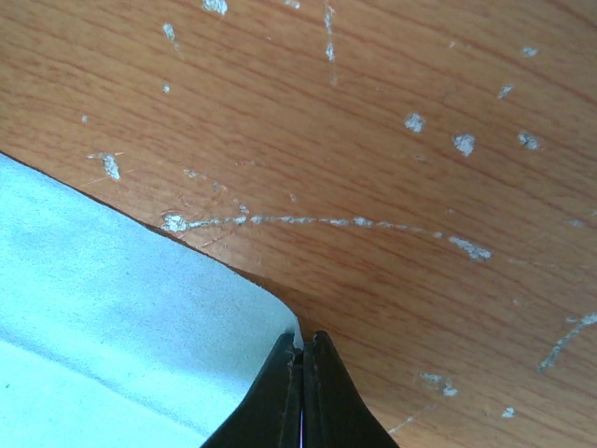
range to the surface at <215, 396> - 10.4 cm
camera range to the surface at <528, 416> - 9.5 cm
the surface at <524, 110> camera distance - 7.9 cm
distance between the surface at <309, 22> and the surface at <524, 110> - 5.1 cm
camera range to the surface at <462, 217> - 8.6 cm
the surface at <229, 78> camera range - 8.4 cm
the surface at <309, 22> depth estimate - 7.9 cm
